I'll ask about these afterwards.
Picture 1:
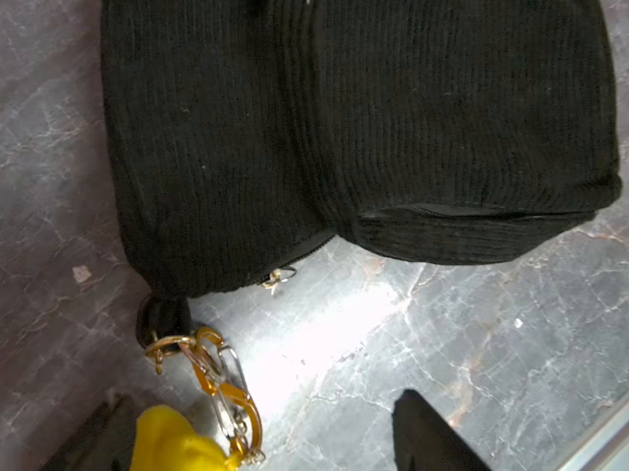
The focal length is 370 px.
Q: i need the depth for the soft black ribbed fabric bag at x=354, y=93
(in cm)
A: 16.4 cm
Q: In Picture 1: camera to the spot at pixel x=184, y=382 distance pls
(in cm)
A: 16.4 cm
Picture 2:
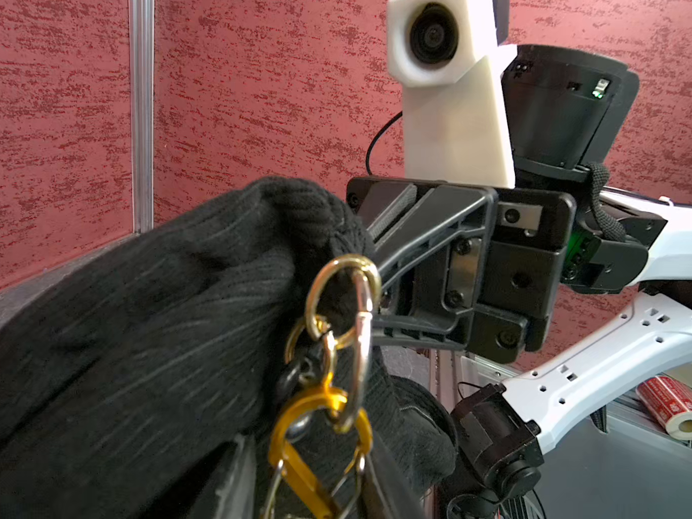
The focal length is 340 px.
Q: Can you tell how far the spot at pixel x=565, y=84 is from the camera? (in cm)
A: 19.3 cm
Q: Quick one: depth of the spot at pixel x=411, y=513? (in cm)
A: 6.8 cm
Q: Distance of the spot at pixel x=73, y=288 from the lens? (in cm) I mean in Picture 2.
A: 7.1 cm
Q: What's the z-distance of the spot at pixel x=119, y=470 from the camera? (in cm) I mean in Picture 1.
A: 8.6 cm
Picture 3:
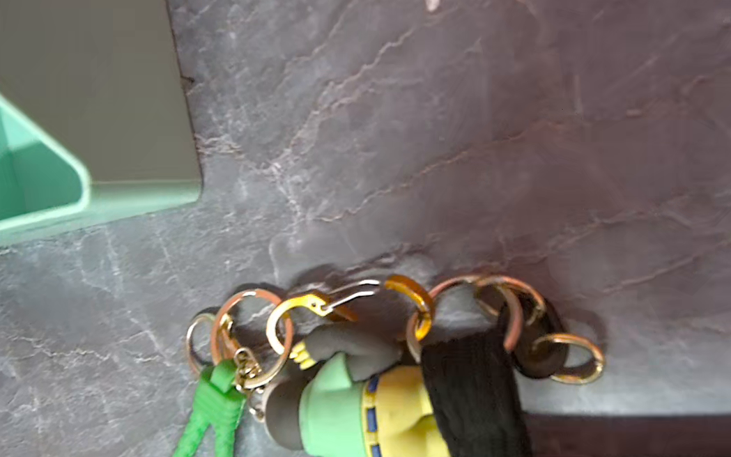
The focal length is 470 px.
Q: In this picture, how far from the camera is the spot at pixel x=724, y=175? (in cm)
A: 11.1 cm
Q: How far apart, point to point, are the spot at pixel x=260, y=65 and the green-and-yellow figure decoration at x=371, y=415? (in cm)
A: 10.6 cm
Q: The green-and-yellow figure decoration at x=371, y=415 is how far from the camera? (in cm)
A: 12.9 cm
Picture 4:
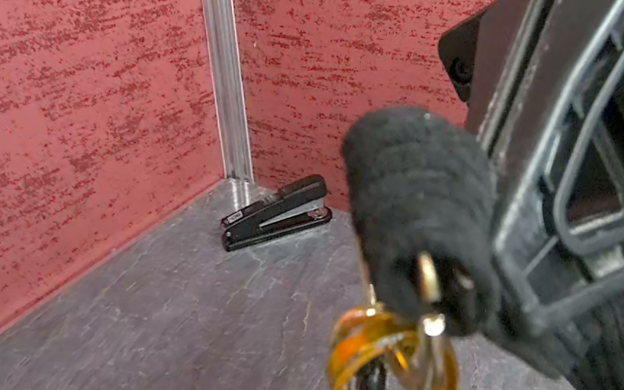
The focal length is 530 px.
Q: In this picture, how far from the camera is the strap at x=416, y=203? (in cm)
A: 5.9 cm
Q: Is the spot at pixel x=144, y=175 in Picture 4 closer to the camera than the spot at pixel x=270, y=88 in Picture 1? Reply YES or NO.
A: NO
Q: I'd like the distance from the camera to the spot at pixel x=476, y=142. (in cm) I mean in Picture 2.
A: 15.6 cm
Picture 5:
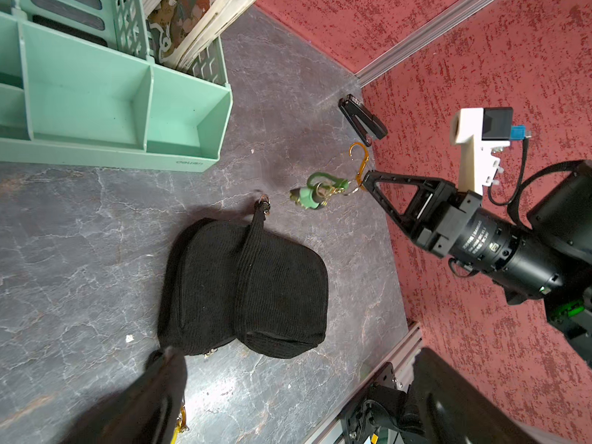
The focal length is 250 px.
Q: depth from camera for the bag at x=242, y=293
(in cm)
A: 28.9 cm
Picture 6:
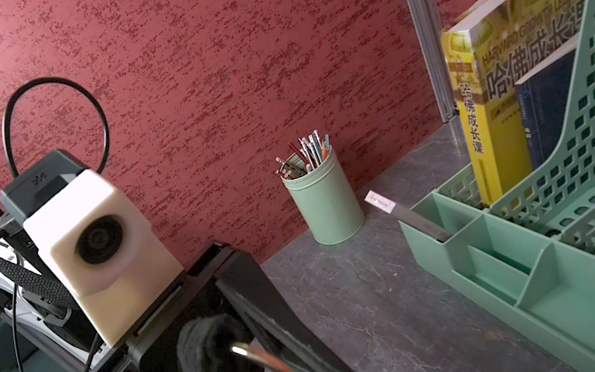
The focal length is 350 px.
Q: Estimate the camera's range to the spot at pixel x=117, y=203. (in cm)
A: 11.3 cm
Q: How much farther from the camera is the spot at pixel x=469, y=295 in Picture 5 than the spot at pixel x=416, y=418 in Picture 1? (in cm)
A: 55.2 cm
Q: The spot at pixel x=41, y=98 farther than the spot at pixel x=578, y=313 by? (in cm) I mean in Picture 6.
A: 14.7 cm
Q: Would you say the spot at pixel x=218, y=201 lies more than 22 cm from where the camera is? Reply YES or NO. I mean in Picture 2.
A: NO
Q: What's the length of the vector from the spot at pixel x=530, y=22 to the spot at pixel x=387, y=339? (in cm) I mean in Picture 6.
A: 38.7 cm
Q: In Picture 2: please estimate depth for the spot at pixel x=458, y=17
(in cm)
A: 12.3 cm
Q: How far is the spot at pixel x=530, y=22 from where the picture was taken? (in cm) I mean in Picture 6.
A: 47.7 cm
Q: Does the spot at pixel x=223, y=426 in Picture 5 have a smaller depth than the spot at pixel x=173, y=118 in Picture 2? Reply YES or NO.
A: YES
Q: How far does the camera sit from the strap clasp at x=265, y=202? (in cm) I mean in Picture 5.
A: 39.3 cm
